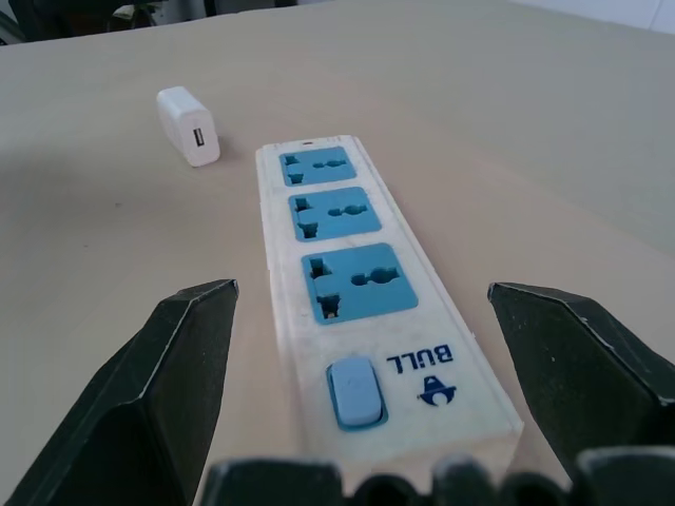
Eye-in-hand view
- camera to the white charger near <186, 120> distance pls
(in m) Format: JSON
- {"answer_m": 0.256}
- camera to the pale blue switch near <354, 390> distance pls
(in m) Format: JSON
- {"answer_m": 0.101}
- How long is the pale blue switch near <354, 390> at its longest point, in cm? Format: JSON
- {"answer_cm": 1.8}
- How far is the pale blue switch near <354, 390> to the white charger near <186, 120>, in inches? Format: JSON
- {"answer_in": 8.5}
